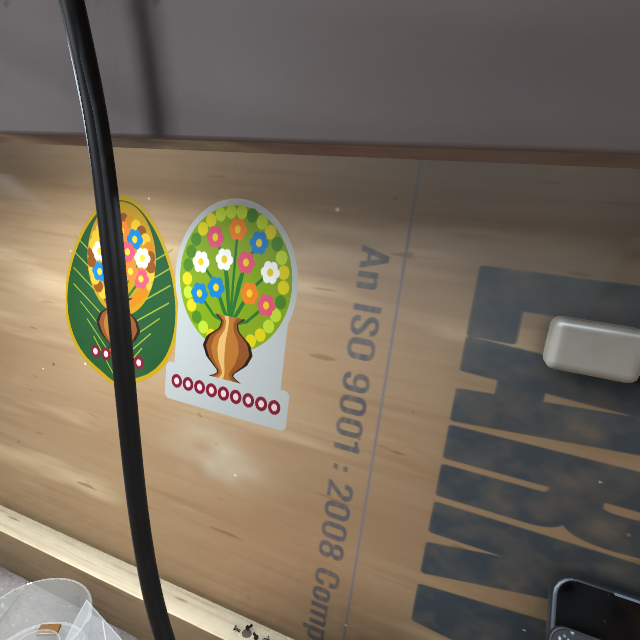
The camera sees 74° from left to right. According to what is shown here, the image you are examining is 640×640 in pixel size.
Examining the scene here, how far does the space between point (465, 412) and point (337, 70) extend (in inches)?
6.60

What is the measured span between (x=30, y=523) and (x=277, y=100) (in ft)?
1.22

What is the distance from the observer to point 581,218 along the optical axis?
0.582 ft

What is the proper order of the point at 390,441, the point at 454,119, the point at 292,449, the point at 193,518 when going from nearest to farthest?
the point at 454,119 → the point at 390,441 → the point at 292,449 → the point at 193,518

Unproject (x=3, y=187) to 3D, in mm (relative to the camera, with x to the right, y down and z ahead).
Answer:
(-216, -90, 290)

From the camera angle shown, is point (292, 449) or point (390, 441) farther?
point (292, 449)

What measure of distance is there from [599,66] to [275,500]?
0.795 feet

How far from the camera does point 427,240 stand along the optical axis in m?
0.20

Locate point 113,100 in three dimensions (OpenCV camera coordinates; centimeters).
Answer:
(-4.8, -5.1, 9.8)

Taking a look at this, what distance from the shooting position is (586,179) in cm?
17.5

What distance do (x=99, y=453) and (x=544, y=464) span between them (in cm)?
27.3

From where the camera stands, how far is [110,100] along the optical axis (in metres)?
0.10

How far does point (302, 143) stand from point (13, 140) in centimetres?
9.2

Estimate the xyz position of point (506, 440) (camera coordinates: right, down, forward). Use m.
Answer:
(0.087, 0.056, 0.199)

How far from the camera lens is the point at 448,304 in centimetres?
20.0

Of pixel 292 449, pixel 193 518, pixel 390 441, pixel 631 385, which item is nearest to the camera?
pixel 631 385

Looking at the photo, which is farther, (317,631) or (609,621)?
(317,631)

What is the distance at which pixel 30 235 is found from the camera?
287 mm

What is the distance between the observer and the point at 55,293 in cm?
28.7

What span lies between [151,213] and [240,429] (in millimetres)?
138

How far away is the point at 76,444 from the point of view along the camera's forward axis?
0.30 m

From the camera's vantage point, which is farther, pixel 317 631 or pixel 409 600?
pixel 317 631

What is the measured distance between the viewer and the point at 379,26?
3.01 inches
